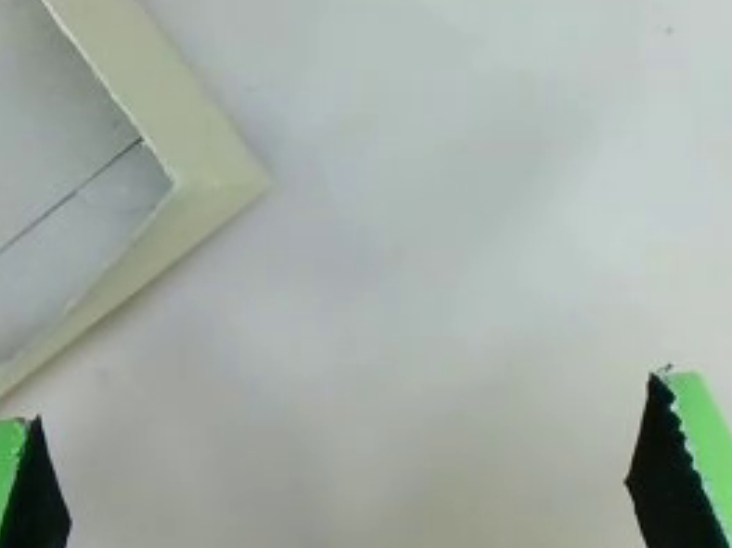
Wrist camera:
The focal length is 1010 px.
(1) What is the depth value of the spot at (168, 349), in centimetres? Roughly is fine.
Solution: 24 cm
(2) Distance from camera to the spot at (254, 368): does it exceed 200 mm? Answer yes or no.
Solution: yes
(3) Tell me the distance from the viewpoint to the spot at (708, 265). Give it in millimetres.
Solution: 235 mm
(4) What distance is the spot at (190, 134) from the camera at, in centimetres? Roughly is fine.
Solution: 19 cm
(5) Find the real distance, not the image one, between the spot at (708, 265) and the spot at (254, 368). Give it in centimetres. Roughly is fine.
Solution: 11 cm
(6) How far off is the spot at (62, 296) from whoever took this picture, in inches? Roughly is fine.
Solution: 10 in
